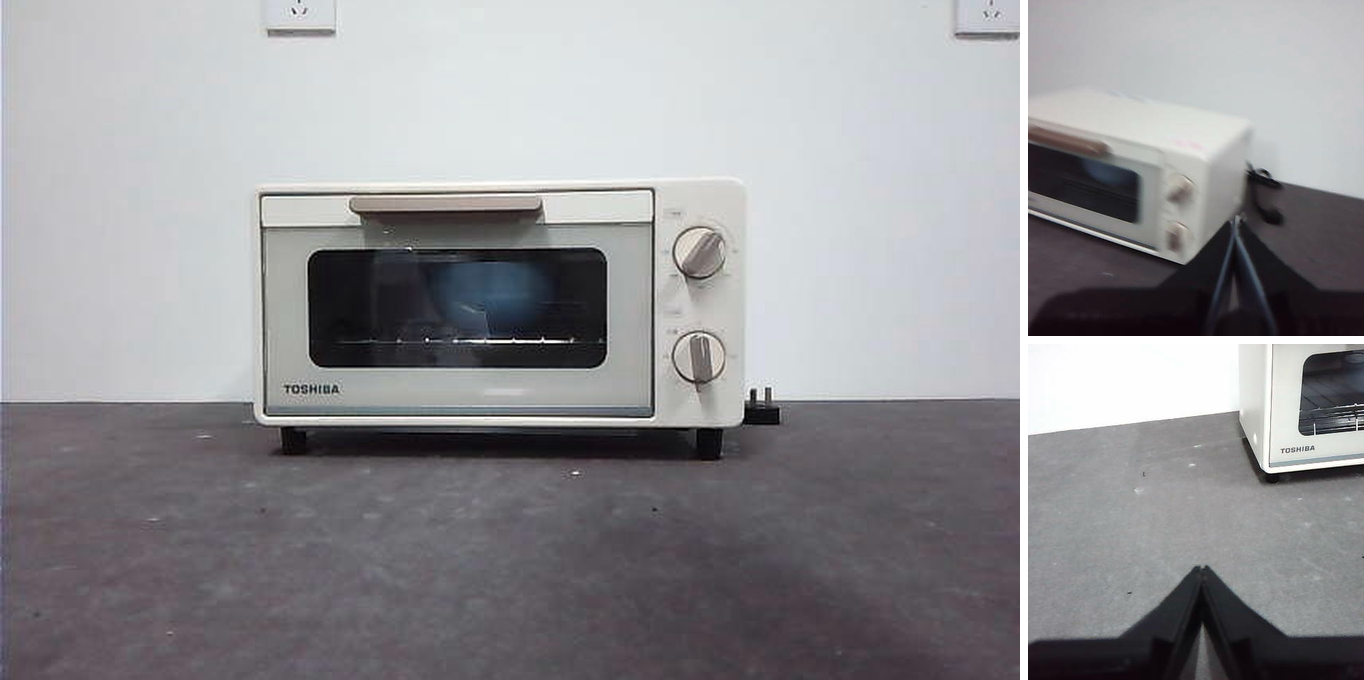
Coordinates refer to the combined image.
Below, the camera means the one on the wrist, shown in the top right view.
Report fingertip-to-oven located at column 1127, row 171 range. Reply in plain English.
0.341 m from the fingertips.
